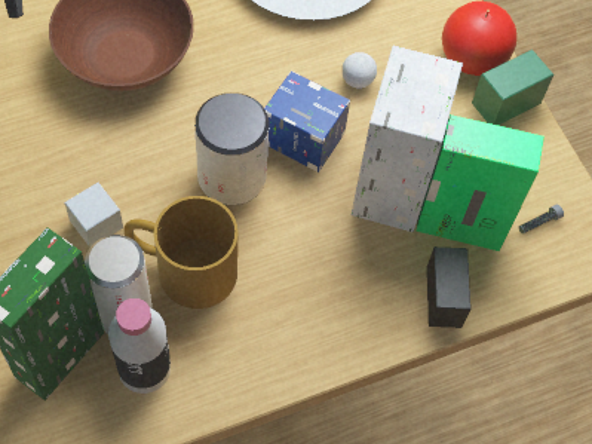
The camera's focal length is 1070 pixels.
From where the camera stands, is the spot at column 563, row 103 or the block @ column 512, row 88 closer?
1) the spot at column 563, row 103
2) the block @ column 512, row 88

2

From where the camera stands, is the spot at column 144, row 434 or the ball @ column 359, row 70 closer?
1) the ball @ column 359, row 70
2) the spot at column 144, row 434

2

From where the camera stands, is the spot at column 557, row 85 or the can @ column 232, row 147 closer?
1) the spot at column 557, row 85
2) the can @ column 232, row 147

2

From where the camera stands, is the spot at column 374, row 205 or the spot at column 137, row 282 closer?
1) the spot at column 137, row 282
2) the spot at column 374, row 205

1

